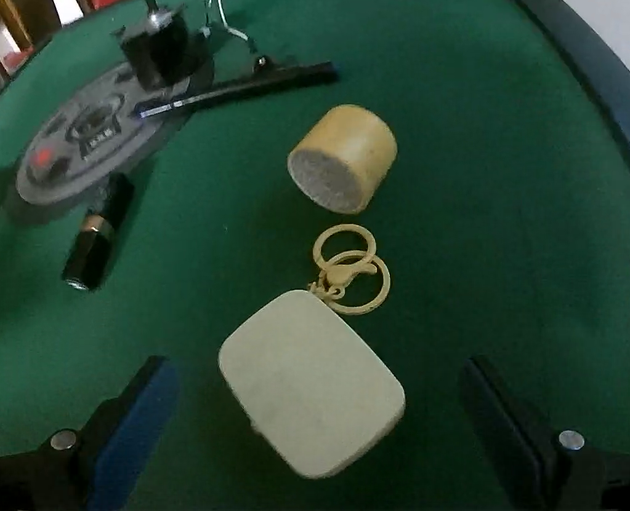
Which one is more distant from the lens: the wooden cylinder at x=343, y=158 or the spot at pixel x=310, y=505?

the wooden cylinder at x=343, y=158

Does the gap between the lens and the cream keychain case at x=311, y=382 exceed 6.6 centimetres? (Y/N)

Y

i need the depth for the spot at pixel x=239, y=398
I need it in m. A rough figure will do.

about 0.12 metres

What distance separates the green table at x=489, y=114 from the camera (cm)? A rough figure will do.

about 19 centimetres

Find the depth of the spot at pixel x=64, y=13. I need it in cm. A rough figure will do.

about 176 centimetres

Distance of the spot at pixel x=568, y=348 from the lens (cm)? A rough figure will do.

about 12 centimetres

